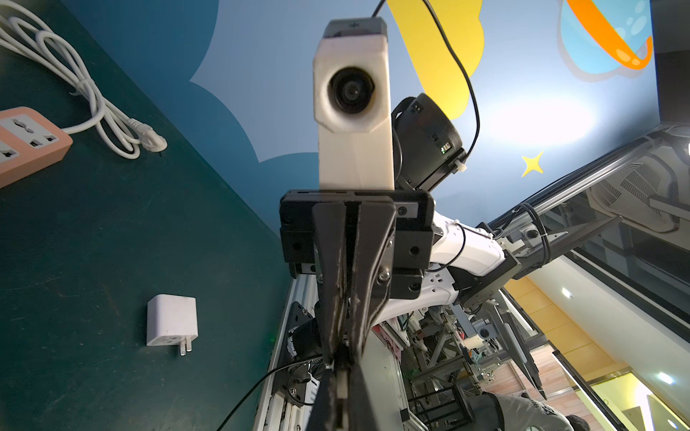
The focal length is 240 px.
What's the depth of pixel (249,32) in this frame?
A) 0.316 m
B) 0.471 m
B

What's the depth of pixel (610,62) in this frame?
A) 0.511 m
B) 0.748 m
A

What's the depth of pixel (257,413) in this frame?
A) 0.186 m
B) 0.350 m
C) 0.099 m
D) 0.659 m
B

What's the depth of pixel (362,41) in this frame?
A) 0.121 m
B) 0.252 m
A

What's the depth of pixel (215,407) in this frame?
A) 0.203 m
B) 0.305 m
B

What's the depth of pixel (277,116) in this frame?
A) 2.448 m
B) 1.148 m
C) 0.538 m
C

